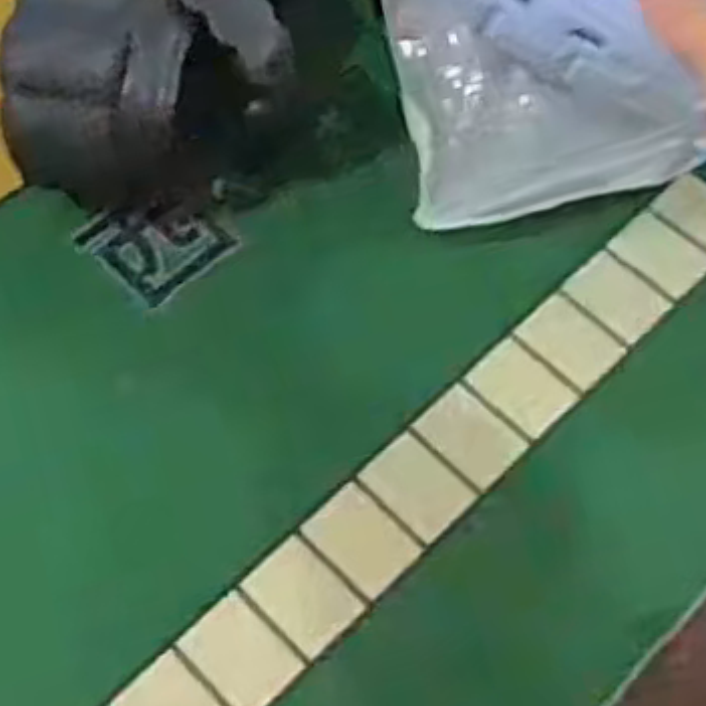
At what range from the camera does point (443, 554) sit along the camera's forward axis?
0.482m

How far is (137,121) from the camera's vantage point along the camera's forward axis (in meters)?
0.481

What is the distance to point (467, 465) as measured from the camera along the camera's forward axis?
1.635 feet

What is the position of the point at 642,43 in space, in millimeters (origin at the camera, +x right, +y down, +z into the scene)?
(113, -121, 476)

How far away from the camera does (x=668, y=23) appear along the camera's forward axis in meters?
0.463

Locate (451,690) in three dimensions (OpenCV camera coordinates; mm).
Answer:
(35, 121, 463)

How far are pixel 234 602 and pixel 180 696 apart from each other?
0.038 meters

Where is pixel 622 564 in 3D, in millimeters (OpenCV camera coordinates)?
(104, 80, 491)

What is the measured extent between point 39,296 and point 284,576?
0.542 feet

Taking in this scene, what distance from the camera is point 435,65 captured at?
55.0 centimetres

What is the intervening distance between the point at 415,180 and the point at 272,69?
0.276ft

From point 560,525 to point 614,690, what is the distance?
6.3 cm

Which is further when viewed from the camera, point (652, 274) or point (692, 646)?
point (652, 274)

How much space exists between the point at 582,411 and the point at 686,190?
0.412 feet

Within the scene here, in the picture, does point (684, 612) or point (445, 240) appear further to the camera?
point (445, 240)

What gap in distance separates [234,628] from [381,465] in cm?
8.4

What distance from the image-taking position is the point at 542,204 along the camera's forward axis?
55.0 cm

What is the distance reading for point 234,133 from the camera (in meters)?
0.492

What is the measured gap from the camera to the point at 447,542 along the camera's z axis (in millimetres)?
484

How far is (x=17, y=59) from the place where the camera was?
1.574 feet
